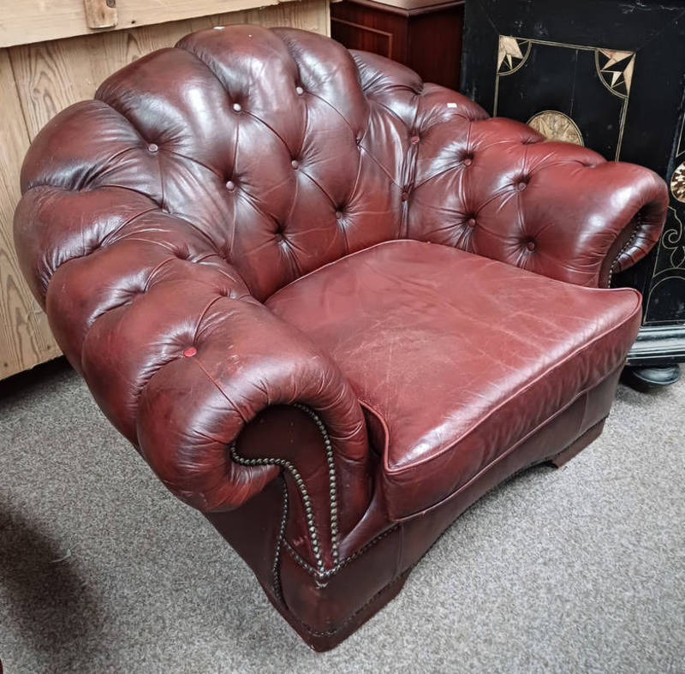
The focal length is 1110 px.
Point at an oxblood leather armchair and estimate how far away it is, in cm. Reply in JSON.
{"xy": [329, 299], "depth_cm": 187.3}
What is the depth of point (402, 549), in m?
1.699
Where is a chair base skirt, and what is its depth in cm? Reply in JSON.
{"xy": [387, 536], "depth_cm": 166.7}
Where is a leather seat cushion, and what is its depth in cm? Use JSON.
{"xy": [456, 353], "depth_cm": 170.6}
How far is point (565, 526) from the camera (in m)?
1.924
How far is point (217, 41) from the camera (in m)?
1.896
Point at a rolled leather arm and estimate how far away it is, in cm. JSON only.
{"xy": [179, 344], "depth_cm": 146.4}
